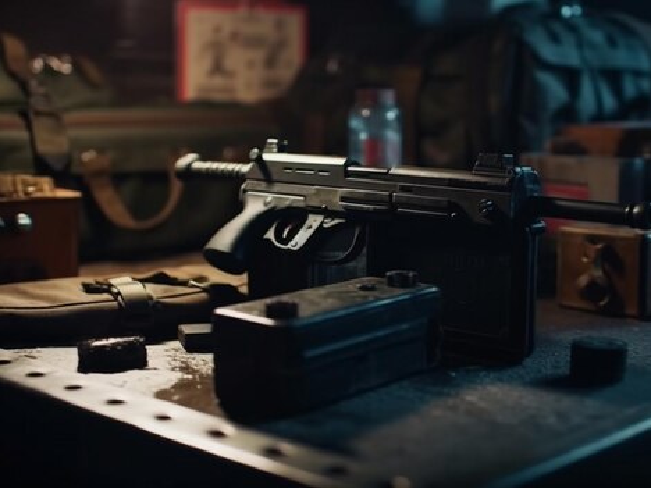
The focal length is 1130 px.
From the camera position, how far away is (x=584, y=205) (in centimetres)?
125

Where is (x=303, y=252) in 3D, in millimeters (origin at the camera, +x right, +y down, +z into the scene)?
(-27, 11, 1447)

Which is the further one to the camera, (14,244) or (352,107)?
(352,107)

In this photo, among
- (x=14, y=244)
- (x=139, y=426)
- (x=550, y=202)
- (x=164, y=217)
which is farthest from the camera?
(x=164, y=217)

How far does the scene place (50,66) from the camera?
2.18 meters

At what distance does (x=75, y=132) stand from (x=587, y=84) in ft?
3.14

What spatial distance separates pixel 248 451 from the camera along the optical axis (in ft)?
3.19

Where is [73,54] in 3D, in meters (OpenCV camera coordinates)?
(-0.56, -0.42, 2.54)

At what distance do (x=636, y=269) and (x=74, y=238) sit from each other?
821mm

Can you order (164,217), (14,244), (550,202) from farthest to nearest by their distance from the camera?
(164,217) → (14,244) → (550,202)

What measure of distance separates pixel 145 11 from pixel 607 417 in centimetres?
183

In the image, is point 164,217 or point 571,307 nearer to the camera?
point 571,307

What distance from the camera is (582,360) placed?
1.21 m

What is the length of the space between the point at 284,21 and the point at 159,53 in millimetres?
303

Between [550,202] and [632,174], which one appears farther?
[632,174]

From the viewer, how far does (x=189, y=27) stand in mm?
2609

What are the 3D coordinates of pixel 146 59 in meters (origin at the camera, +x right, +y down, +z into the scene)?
(-0.41, -0.43, 2.63)

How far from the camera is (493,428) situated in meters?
1.04

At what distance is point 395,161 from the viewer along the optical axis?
2180 millimetres

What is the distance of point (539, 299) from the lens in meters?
1.71

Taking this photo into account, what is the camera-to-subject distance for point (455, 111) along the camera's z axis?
7.11ft

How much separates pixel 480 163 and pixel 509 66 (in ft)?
2.70

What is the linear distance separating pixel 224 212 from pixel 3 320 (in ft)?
2.58
